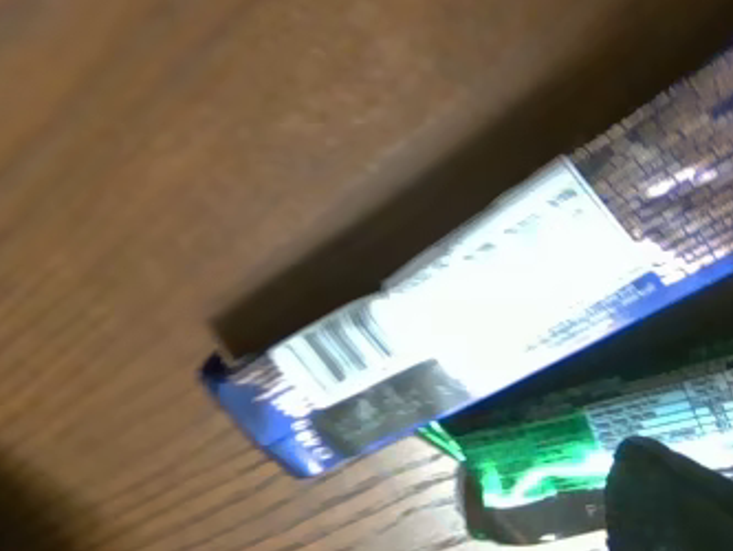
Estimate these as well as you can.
[request] How much farther from the viewer is the point at (69, 135) than the point at (560, 285)? Answer in a sentence.
[reply] The extra depth of the point at (69, 135) over the point at (560, 285) is 2.3 cm.
[request] Give me the range from the camera to the point at (443, 34). Answer in a sentence.
[reply] From the viewpoint of this photo, the point at (443, 34) is 13.8 cm away.
[request] How far back is the point at (311, 159) relative to the point at (535, 197), as seen by the camera? Answer in a sentence.
[reply] Depth-wise, the point at (311, 159) exceeds the point at (535, 197) by 2.1 cm.
[request] Quick sanity check: the point at (520, 221) more than 30 cm out from the camera?
[reply] Nope
[request] Checking: how far is the point at (311, 159) from the point at (535, 197)? Answer in a sentence.
[reply] The distance separating the point at (311, 159) and the point at (535, 197) is roughly 4.8 cm.
[request] Estimate how far from the lens the point at (75, 217) is. Answer in a sentence.
[reply] The point at (75, 217) has a depth from the camera of 16.8 cm.
